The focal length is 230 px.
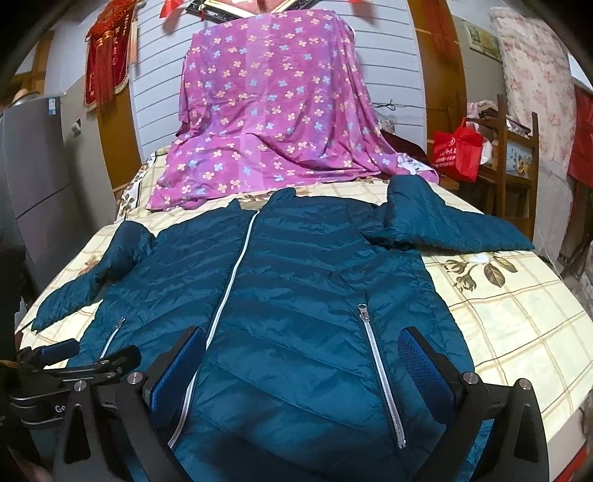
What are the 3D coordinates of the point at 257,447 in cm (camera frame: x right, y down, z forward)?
(-3.1, 13.9, 13.0)

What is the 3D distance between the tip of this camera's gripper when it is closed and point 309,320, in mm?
113

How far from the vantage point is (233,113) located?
929 millimetres

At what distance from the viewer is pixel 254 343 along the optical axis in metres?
0.21

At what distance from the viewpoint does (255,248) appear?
380mm

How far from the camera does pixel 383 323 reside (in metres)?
0.23

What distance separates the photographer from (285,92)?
865 mm

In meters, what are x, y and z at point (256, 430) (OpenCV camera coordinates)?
(-0.033, 0.131, 0.142)

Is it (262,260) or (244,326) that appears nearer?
(244,326)

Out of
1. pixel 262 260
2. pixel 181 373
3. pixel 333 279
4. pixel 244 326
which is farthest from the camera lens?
pixel 262 260

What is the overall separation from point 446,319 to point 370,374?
112 mm

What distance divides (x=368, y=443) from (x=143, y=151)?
164.9 cm

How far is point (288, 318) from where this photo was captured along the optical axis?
0.796 ft

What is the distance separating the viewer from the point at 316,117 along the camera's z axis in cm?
92.1

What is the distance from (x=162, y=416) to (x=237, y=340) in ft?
0.55

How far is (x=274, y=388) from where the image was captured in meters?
0.17

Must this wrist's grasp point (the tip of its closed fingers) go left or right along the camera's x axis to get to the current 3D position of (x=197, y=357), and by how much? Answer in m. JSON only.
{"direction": "left", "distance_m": 0.050}

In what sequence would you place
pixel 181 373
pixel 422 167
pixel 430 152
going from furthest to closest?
1. pixel 430 152
2. pixel 422 167
3. pixel 181 373

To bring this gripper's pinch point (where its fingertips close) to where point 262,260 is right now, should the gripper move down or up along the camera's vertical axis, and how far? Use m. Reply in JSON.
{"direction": "up", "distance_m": 0.040}

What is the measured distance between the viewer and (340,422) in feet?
0.48

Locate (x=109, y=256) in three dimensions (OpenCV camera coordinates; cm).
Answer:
(-35.0, -1.3, 31.6)

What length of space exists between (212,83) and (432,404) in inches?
51.63

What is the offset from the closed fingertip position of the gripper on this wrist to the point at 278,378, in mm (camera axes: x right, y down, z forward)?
(-19, 65, 53)

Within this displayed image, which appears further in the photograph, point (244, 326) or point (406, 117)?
point (406, 117)

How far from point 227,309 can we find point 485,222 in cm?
55.6

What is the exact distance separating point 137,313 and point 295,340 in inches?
9.05

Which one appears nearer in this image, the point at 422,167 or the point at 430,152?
the point at 422,167
